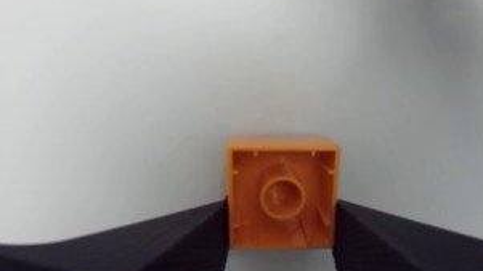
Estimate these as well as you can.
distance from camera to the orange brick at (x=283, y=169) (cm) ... 10.4
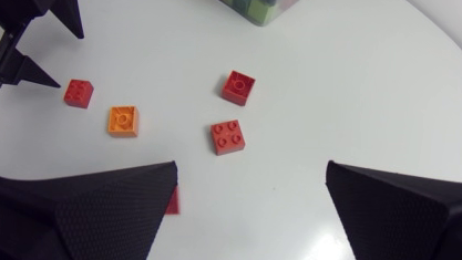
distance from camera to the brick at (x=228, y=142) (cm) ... 27.4
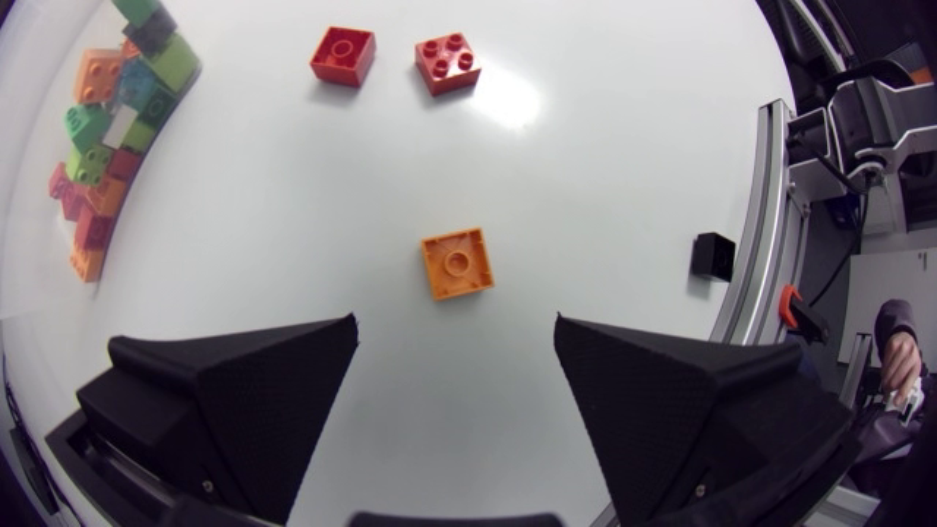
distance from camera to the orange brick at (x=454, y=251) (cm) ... 16.8
